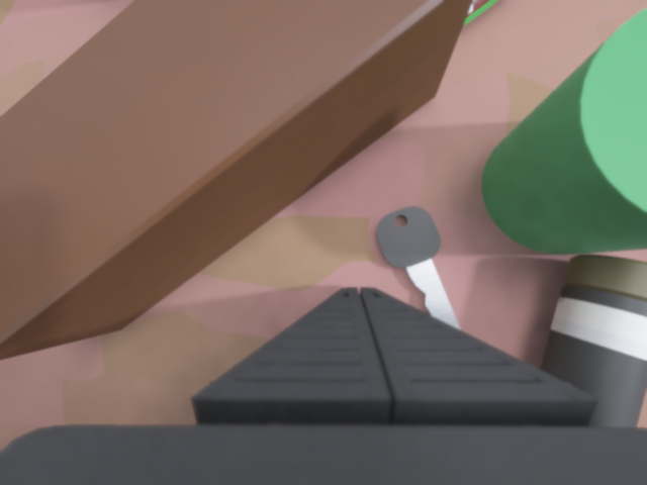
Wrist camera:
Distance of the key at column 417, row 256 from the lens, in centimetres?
8.5cm
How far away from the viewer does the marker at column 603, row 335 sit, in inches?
2.5in
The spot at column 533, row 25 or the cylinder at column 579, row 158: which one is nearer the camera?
the cylinder at column 579, row 158
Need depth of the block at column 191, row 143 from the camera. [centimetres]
5.8cm
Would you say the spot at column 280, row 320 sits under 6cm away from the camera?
nope
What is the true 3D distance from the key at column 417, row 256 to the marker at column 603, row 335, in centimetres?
4.6cm
